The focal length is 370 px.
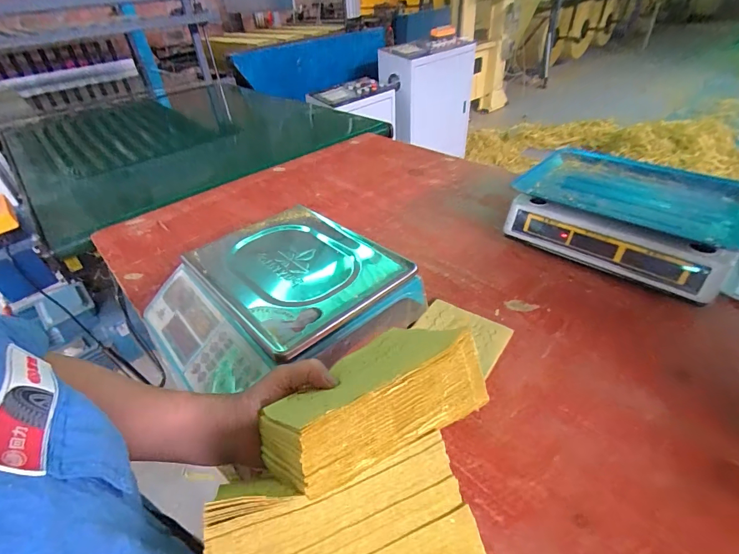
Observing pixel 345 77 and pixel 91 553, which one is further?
pixel 345 77

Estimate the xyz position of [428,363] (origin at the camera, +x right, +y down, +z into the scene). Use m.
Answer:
(0.044, 0.065, 0.283)

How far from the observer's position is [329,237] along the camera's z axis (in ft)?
1.903

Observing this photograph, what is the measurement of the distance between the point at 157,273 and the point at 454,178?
2.380 ft

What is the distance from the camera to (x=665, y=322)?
0.539 meters

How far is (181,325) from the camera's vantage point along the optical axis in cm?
51.7

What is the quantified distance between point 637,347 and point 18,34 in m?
2.983

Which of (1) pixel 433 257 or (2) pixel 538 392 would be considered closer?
(2) pixel 538 392

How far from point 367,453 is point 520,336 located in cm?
36.7

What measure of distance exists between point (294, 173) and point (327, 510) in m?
0.938

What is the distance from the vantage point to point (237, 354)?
453 mm

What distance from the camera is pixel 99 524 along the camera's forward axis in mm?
187

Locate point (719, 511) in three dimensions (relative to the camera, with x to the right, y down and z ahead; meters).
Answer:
(0.320, 0.215, 0.351)

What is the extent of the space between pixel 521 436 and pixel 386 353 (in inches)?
7.63

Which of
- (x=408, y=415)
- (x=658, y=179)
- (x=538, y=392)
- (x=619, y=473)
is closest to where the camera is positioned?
(x=408, y=415)

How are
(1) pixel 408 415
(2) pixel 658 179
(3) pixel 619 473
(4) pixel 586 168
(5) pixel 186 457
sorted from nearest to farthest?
(1) pixel 408 415 → (5) pixel 186 457 → (3) pixel 619 473 → (2) pixel 658 179 → (4) pixel 586 168

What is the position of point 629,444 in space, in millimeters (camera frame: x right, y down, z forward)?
(274, 177, 403)

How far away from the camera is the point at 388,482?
247 mm

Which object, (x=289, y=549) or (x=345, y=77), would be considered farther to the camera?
(x=345, y=77)

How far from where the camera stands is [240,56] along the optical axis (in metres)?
1.975

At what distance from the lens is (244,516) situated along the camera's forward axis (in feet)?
0.719

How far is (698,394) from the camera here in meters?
0.450

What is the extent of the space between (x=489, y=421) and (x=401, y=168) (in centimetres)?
76.3
